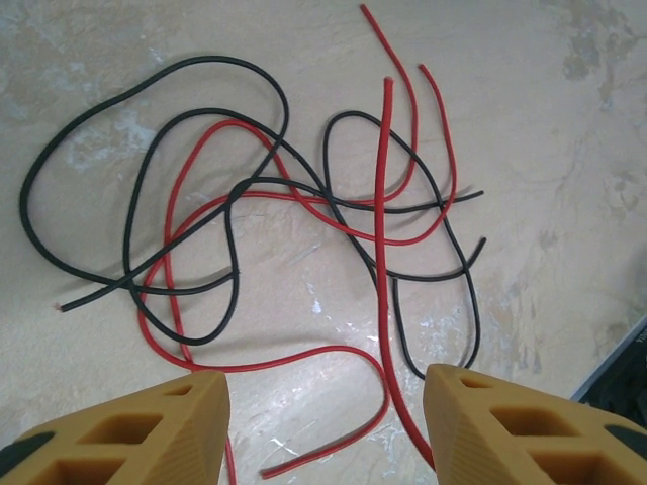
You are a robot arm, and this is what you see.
<question>Distance, point (x=558, y=78) to point (x=35, y=397)? Report lengths in centimetres. Digits only.</question>
<answer>43.0</answer>
<question>Is point (x=307, y=305) nearer than 18 cm to the camera or not? (Y/N)</question>
<answer>N</answer>
<question>Find the real distance, not the image one, between point (x=273, y=63) and point (x=133, y=73). Report lengths in centimetres. Digits only.</question>
<answer>7.7</answer>
<question>Guess how far point (x=35, y=397) is from the lens. Report lengths in centimetres. Digits only.</question>
<answer>17.3</answer>
<question>What's the depth of point (x=182, y=297) in this frame? Report lengths in centimetres. Digits only.</question>
<answer>20.2</answer>
<question>Looking at this photo, what's the depth of point (x=558, y=78)? Report lengths in centimetres. Digits only.</question>
<answer>34.1</answer>
